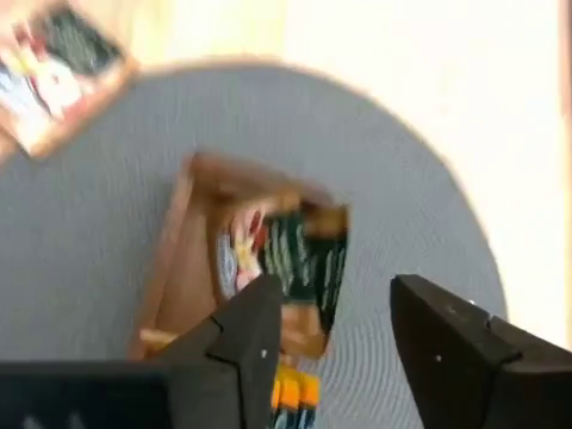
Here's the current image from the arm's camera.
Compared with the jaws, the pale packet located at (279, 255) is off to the left.
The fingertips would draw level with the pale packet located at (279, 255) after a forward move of 6.5cm.
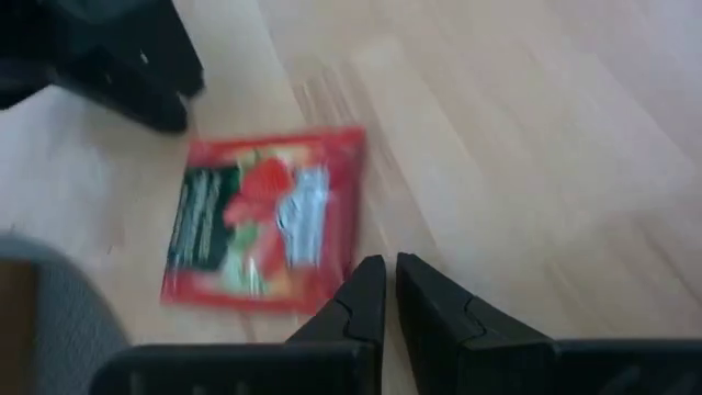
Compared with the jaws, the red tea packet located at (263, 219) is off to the left.
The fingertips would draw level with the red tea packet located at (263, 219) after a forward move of 0.8cm.
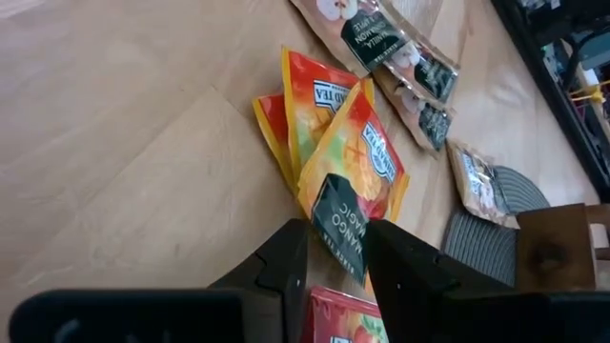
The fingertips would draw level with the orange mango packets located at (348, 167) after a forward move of 1.8cm.
